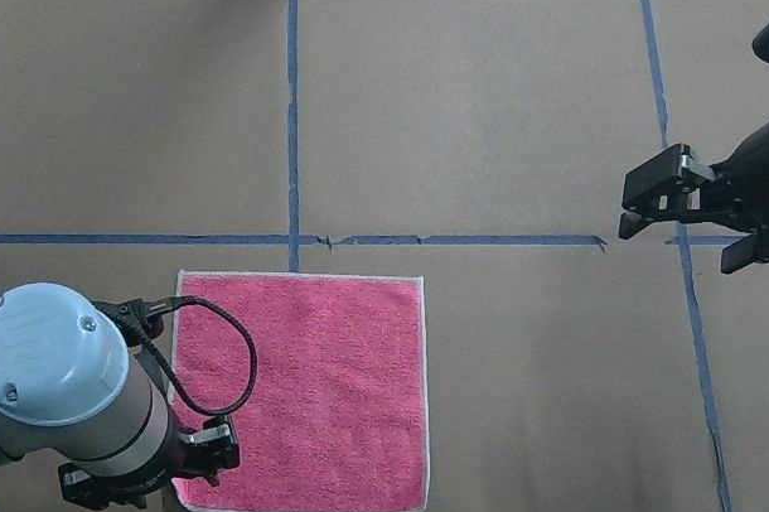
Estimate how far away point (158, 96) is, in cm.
95.7
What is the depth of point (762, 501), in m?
0.807
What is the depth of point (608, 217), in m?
0.910
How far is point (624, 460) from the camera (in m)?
0.821
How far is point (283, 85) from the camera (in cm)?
96.9
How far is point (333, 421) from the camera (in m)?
0.829
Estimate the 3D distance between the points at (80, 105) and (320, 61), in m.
0.267
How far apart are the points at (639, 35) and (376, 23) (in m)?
0.295
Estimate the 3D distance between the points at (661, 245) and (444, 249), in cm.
22.1
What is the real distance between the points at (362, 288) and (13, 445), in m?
0.451
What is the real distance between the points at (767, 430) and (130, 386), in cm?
61.9
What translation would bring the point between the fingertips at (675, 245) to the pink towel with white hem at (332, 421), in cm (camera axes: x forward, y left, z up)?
12.4, 27.1, -15.2
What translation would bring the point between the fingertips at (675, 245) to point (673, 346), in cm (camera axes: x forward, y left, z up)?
15.4, -6.2, -8.1
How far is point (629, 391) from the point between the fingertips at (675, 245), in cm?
18.9
